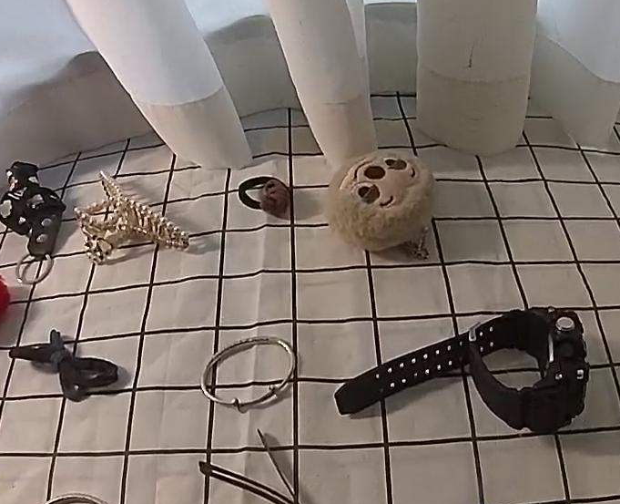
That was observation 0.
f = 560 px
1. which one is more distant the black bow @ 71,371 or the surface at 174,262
the surface at 174,262
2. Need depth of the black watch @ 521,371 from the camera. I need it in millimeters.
Maybe 295 millimeters.
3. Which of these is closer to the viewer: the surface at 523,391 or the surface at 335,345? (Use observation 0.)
the surface at 523,391
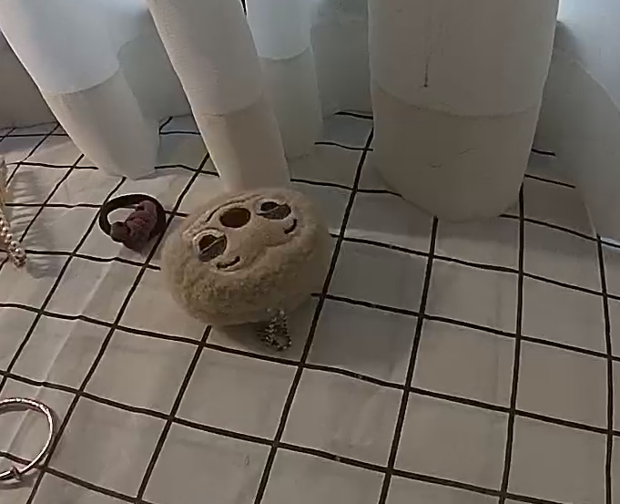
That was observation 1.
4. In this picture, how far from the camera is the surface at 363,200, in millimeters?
308 millimeters, roughly.
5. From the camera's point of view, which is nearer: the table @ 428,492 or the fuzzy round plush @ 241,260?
Looks like the table.
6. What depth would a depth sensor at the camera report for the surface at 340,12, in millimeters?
I'd estimate 314 millimeters.
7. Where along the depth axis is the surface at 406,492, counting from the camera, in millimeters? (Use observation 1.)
About 198 millimeters.
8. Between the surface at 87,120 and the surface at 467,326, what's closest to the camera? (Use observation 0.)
The surface at 467,326, I think.
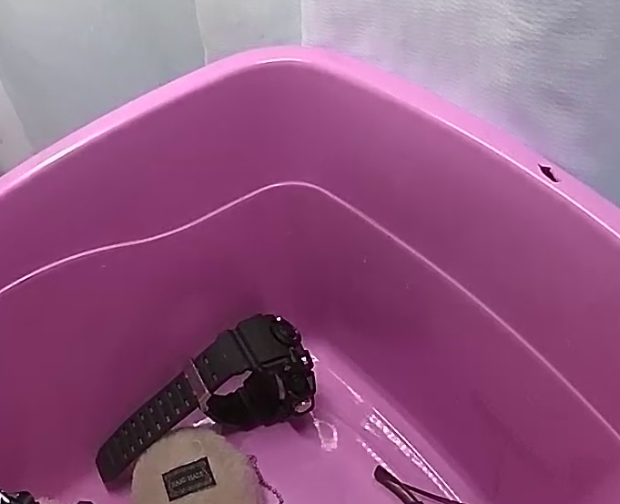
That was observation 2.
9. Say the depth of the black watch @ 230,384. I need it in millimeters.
Maybe 271 millimeters.
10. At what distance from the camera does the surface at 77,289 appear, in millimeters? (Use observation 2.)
229 millimeters or so.
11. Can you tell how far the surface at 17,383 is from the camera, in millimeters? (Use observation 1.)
Around 239 millimeters.
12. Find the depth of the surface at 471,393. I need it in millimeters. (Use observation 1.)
226 millimeters, roughly.
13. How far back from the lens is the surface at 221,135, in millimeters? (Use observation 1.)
I'd say 262 millimeters.
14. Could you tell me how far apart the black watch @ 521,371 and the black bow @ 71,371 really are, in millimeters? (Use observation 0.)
Around 262 millimeters.
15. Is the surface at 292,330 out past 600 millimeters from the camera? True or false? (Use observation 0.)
False.
